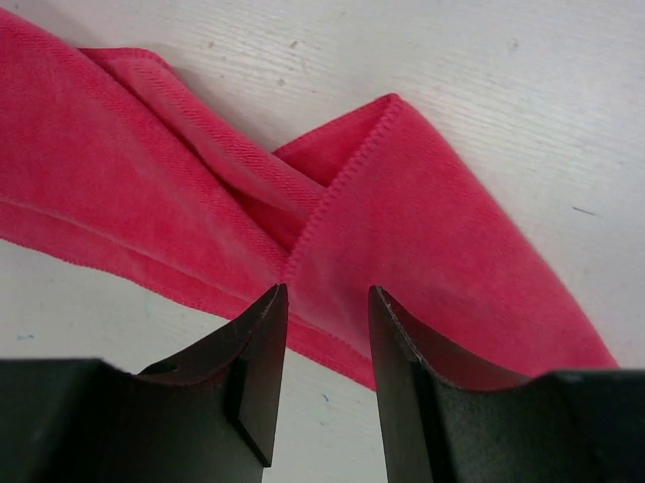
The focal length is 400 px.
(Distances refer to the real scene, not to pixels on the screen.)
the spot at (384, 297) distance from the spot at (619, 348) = 0.143 m
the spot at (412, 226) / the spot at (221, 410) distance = 0.135 m
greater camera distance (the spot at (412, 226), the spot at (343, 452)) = the spot at (343, 452)
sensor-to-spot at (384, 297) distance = 0.132 m
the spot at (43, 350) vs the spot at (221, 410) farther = the spot at (43, 350)
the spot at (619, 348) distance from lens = 0.194 m
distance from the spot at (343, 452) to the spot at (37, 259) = 0.231 m
